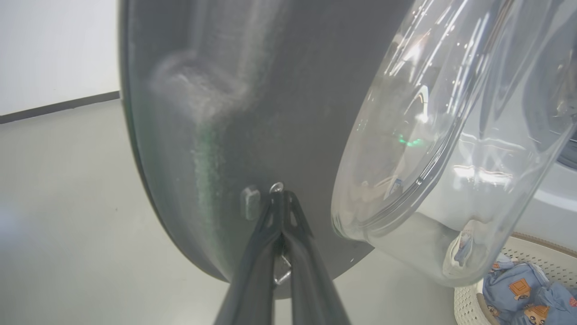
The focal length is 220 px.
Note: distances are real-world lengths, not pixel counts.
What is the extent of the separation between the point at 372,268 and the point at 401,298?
84mm

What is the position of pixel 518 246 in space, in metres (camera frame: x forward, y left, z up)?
(0.448, -0.497, -0.193)

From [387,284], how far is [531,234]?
328 mm

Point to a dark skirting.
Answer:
(58, 105)

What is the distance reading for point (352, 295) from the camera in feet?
1.649

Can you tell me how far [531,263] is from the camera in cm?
44.7

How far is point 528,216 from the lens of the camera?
43.6 cm

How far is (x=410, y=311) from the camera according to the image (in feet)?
1.551

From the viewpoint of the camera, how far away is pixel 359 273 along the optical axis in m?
0.536

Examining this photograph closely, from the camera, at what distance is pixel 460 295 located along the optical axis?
436 millimetres

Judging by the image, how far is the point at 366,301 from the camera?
1.616 ft

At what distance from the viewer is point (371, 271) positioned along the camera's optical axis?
537 millimetres

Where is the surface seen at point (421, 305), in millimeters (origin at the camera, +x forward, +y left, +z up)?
(479, -300, -330)
